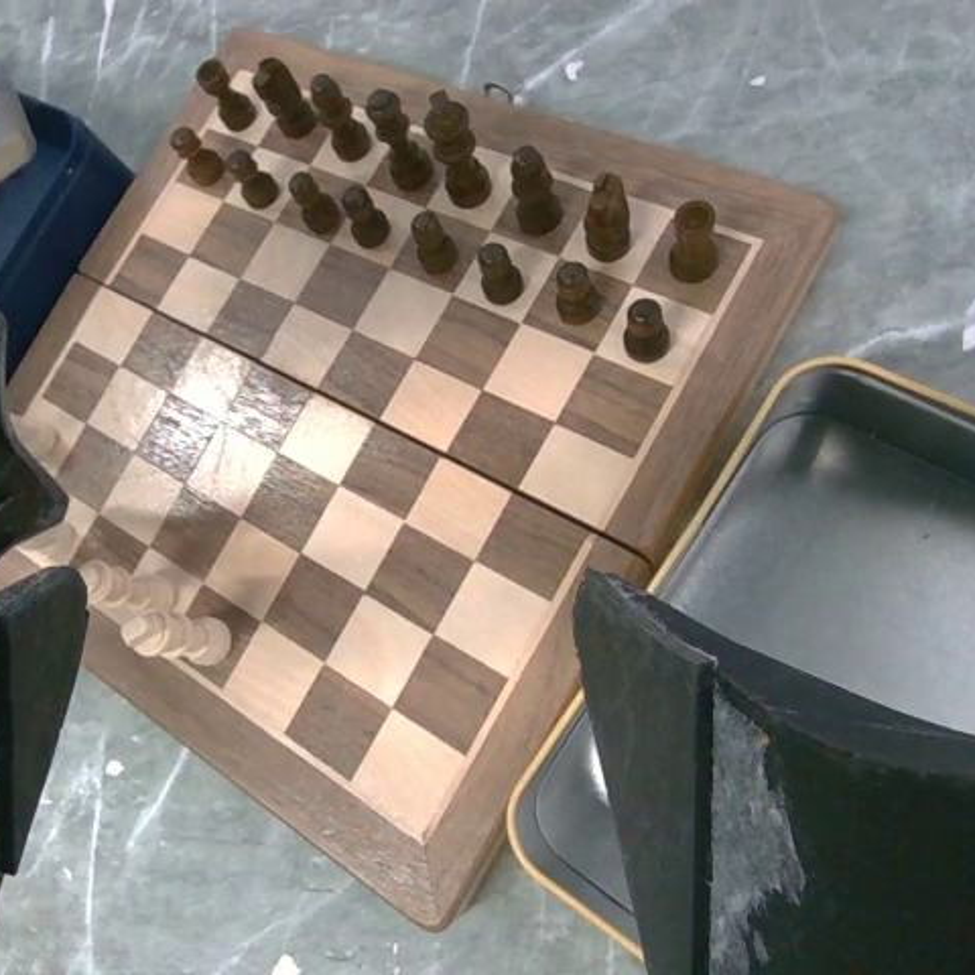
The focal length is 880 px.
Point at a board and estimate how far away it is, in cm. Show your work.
Pixel: (348, 445)
Edges: (183, 739), (539, 115)
Size in the image = √((539 - 183)² + (739 - 115)²) = 718 px
Real size ≈ 28.5 cm
Distance from the camera = focal length × real size / size in the image = 880 × 28.5 / 718 = 34.9 cm
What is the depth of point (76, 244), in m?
0.410
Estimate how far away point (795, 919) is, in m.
0.074
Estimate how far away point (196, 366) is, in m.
0.378
